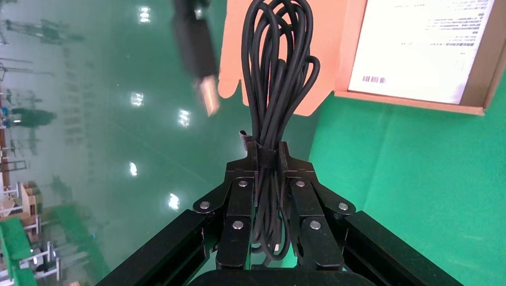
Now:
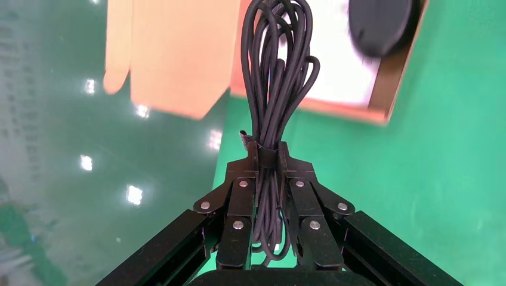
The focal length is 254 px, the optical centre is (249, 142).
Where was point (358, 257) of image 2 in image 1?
on the gripper
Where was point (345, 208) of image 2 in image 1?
on the gripper
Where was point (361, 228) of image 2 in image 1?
on the gripper
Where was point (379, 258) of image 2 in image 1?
on the gripper
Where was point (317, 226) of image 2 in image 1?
on the gripper
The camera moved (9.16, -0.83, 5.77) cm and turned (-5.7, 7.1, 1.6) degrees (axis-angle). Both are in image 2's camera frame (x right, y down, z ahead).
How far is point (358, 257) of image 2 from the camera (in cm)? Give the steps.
Same point in image 1: it moves with the camera, so can't triangulate
Depth by eye ~ 9.5 cm
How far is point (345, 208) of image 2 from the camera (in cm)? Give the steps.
Same point in image 1: it moves with the camera, so can't triangulate
Depth by eye ~ 10.5 cm
